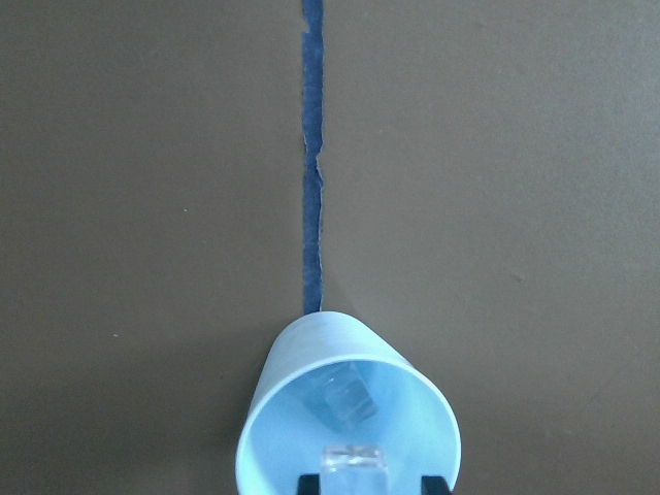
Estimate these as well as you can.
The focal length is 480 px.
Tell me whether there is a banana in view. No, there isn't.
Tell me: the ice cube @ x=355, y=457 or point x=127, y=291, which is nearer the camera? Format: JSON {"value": "ice cube @ x=355, y=457"}
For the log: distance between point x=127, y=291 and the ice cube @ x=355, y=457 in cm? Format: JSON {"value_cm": 13.3}
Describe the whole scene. A pale cup sits on a dark grey-brown surface, with a clear block visible inside it and another clear, blocky object near its opening. A strip of blue tape with a ragged edge runs from the top of the view down to the cup. The dark tips of a gripper show at the bottom edge.
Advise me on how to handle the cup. Grip it gently and keep it steady so its contents don't spill.
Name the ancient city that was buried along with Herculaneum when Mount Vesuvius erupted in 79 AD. Pompeii
